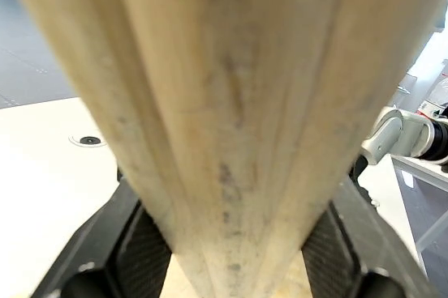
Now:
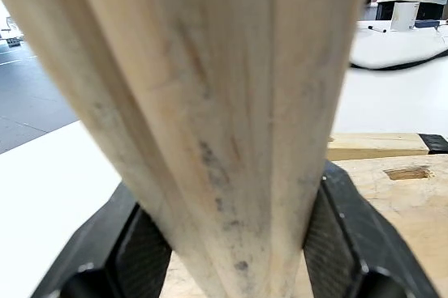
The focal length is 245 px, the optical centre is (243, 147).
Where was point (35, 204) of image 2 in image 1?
[19, 186]
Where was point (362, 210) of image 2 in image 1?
on the gripper
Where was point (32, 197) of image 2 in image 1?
[16, 179]
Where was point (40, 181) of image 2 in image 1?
[22, 167]
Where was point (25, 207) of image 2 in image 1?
[10, 187]
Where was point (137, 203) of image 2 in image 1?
on the gripper
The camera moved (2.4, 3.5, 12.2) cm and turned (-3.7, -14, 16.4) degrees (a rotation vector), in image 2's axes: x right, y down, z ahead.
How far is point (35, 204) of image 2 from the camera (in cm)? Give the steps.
Same point in image 1: (19, 186)
Lens distortion: small
With the camera's turn undone = (19, 186) rotated by (3.7, 14, -16.4) degrees = (125, 209)
Parallax in x = 125 - 35 = 90 px
Pixels from centre = 125 - 243 = -118 px
Depth = (focal length * move right - pixels from centre * move ahead) / parallax = (245 * 2.4 - (-118) * 12.2) / 90 = (588 - (-1439.6)) / 90 = 2027.6 / 90 = 22.5 cm
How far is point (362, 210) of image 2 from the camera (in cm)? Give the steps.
Same point in image 1: it moves with the camera, so can't triangulate
Depth ≈ 5.9 cm
